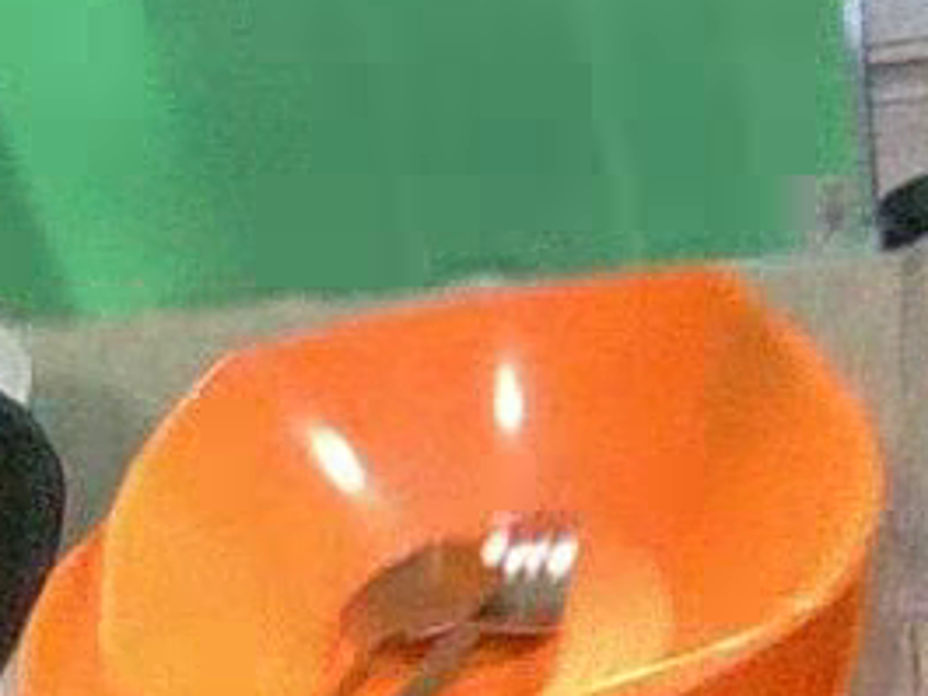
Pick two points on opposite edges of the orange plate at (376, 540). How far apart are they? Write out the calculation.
Physical size ≈ 17.8 cm
Opposite edges: (103, 580), (879, 469)
Size in pixels = √((879 - 103)² + (580 - 469)²) = 784 px
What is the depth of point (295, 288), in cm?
56.2
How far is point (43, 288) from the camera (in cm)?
59.3
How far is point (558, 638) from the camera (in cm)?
34.1
